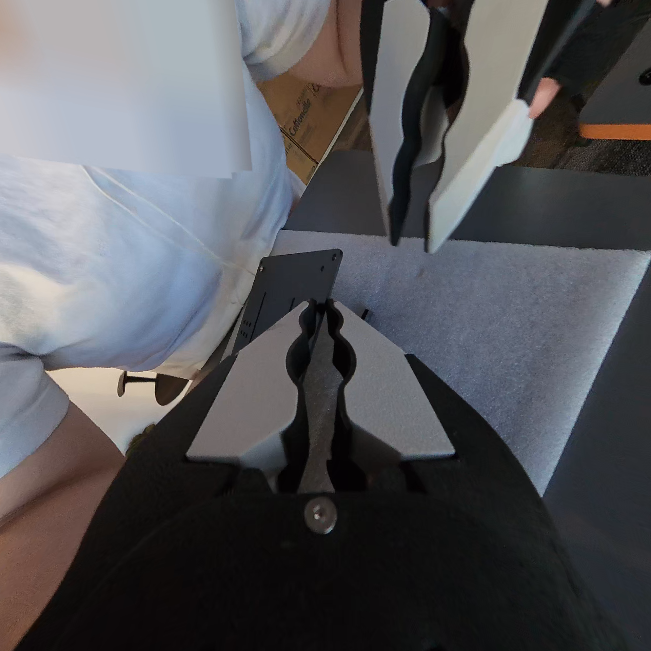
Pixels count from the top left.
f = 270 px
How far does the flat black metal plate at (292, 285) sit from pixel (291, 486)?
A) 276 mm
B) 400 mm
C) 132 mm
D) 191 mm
C)
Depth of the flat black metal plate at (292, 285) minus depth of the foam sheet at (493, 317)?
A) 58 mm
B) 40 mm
A)
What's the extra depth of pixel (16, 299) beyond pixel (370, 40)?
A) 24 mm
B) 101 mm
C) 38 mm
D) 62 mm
D)
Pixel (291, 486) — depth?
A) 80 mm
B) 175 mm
B)
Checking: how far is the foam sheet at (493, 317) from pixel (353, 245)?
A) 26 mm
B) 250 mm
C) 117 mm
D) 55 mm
C)
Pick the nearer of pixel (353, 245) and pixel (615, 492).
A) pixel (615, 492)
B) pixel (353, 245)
A)
